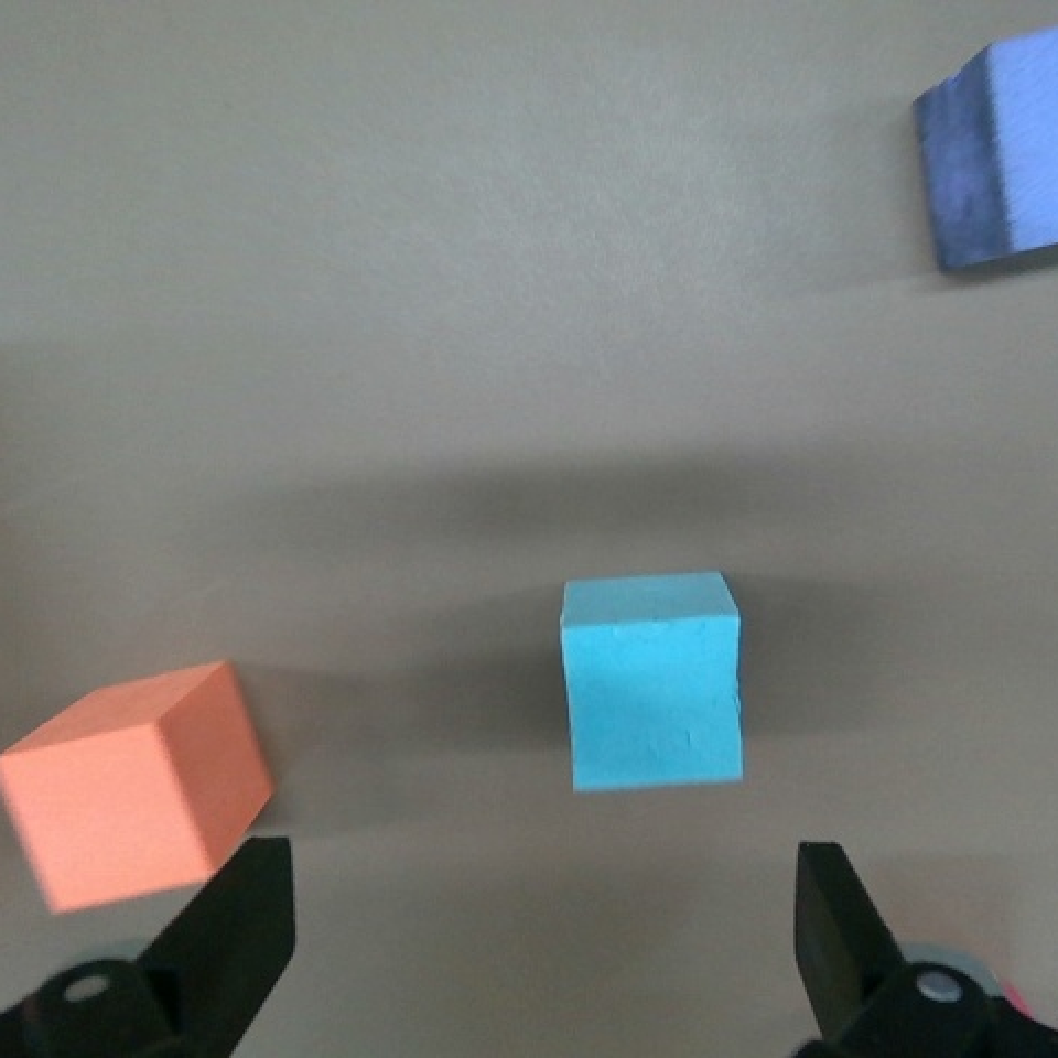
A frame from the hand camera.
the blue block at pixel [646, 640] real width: 56mm
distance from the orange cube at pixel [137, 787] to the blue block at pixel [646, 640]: 184mm
